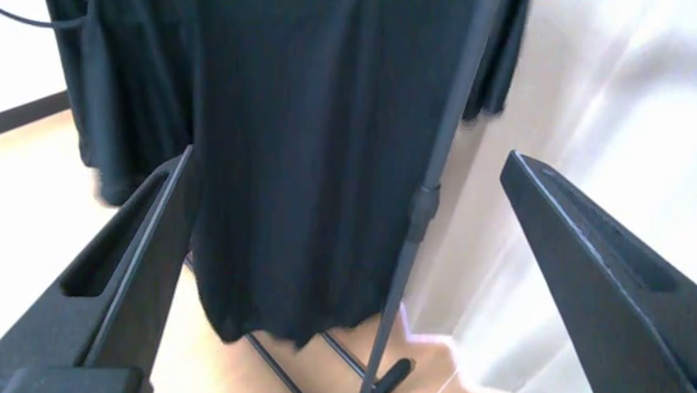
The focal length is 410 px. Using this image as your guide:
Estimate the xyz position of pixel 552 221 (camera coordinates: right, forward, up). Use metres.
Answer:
(0.062, 0.129, -0.008)

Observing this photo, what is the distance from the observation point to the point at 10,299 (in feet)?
3.731

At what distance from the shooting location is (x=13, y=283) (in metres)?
1.168

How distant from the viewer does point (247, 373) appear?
1105 millimetres

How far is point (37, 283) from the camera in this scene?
1.180m

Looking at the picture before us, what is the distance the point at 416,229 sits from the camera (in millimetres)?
499

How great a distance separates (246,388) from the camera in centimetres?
107.8

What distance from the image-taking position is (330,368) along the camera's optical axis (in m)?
1.139

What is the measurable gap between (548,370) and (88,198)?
1509 mm

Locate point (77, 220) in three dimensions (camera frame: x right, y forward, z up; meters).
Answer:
(-0.943, 1.356, -0.083)

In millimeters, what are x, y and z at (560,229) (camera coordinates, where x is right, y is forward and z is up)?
(63, 126, -10)

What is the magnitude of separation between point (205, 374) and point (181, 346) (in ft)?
0.361

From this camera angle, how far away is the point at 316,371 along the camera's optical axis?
1.125 metres

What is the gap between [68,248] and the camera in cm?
127.8
